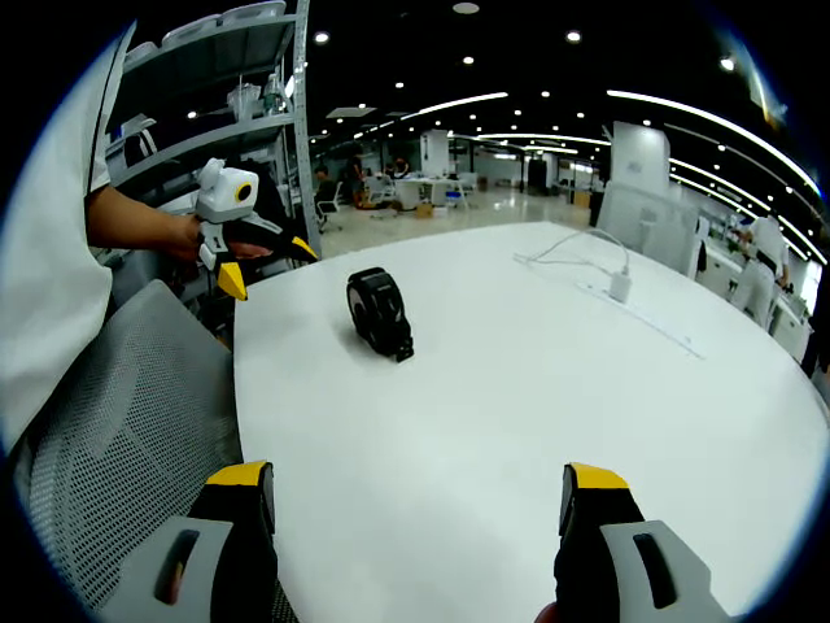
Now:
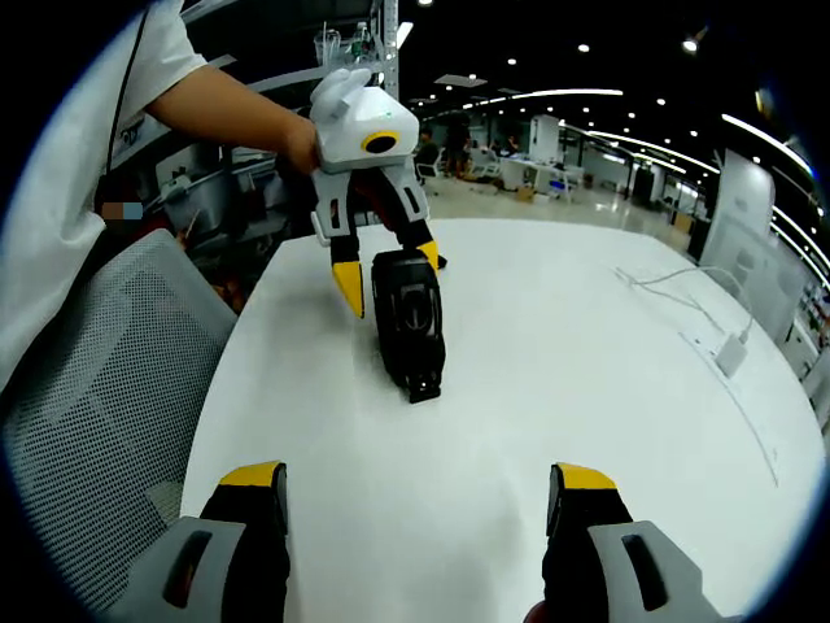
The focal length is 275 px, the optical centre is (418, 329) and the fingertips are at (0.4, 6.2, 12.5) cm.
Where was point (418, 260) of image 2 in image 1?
[380, 273]
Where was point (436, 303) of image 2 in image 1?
[398, 295]
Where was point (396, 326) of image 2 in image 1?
[378, 314]
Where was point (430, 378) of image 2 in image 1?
[405, 344]
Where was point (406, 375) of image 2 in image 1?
[389, 345]
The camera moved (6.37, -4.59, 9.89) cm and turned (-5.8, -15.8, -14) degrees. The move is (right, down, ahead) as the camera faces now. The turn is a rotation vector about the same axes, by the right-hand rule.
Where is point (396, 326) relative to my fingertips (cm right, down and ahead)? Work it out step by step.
Match in image 1: (378, 314)
Lens distortion: small
With the camera's turn undone = (378, 314) rotated by (5.8, 15.8, 14) degrees = (462, 286)
Shift in x = 462 - 396 = 66 px
Pixels from centre = 462 - 418 = 44 px
Depth = (focal length × move right - pixels from centre × move ahead) / shift = (275 × 6.37 - 44 × 9.89) / 66 = (1751.75 - 435.16) / 66 = 1316.59 / 66 = 19.9 cm
Right of the camera = (x - centre x) × depth / focal length = (396 - 418) × 19.9 / 275 = -1.6 cm
Down from the camera = (y - centre y) × depth / focal length = (326 - 329) × 19.9 / 275 = -0.2 cm
From the fingertips = (right, down, depth) - fingertips = (-1.6, -0.2, 19.9) - (0.4, 6.2, 12.5) = (-2.0, -6.4, 7.4) cm
Between the fingers? no
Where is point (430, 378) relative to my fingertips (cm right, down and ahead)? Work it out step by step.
Match in image 1: (405, 344)
Lens distortion: small
With the camera's turn undone = (405, 344) rotated by (5.8, 15.8, 14) degrees = (481, 322)
Shift in y = 322 - 378 = -56 px
Pixels from centre = 322 - 329 = -7 px
Depth = (focal length × move down - pixels from centre × move ahead) / shift = (275 × (-4.59) - (-7) × 9.89) / (-56) = (-1262.25 - (-69.23)) / (-56) = -1193.02 / (-56) = 21.3 cm
Right of the camera = (x - centre x) × depth / focal length = (430 - 418) × 21.3 / 275 = 0.9 cm
Down from the camera = (y - centre y) × depth / focal length = (378 - 329) × 21.3 / 275 = 3.8 cm
From the fingertips = (right, down, depth) - fingertips = (0.9, 3.8, 21.3) - (0.4, 6.2, 12.5) = (0.5, -2.4, 8.8) cm
Between the fingers? no
